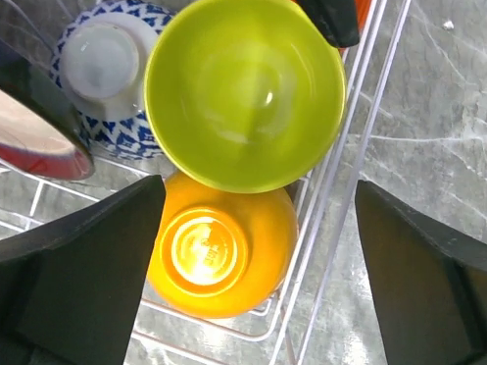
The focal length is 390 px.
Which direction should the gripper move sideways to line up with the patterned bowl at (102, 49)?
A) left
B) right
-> A
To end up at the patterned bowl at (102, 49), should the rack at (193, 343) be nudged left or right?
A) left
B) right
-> A
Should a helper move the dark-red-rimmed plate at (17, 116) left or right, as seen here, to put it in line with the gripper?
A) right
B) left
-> A
